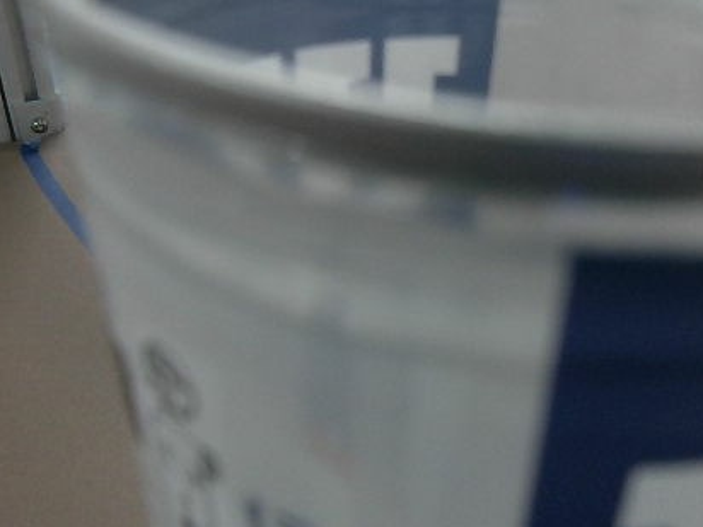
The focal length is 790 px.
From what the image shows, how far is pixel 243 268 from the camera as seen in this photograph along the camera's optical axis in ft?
0.394

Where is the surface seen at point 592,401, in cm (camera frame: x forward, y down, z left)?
(11.2, 2.0, -3.5)

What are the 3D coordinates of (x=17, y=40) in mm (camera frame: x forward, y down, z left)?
(486, -134, 200)

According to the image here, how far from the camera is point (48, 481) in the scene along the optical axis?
28.8 cm

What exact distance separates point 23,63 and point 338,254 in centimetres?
44.8

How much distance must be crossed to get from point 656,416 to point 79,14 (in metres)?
0.116

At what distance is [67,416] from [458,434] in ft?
0.799

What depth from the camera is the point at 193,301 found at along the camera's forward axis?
0.128 m

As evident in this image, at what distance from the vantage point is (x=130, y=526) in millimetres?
272

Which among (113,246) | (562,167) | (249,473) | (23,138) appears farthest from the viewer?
(23,138)

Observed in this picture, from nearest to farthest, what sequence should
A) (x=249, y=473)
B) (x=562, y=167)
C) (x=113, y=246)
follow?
(x=562, y=167), (x=249, y=473), (x=113, y=246)

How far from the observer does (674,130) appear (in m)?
0.107

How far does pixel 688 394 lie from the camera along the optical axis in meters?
0.119

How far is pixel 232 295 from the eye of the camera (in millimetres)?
121

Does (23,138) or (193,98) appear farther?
(23,138)

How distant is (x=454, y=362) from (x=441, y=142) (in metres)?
0.030

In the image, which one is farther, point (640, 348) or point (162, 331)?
point (162, 331)

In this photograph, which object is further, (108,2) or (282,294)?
(108,2)

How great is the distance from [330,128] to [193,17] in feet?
0.261

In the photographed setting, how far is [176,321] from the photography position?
133mm

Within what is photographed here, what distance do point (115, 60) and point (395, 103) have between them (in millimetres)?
54

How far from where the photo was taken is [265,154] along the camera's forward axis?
11.8 centimetres

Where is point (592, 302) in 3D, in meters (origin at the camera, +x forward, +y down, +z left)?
(0.108, 0.005, -0.033)
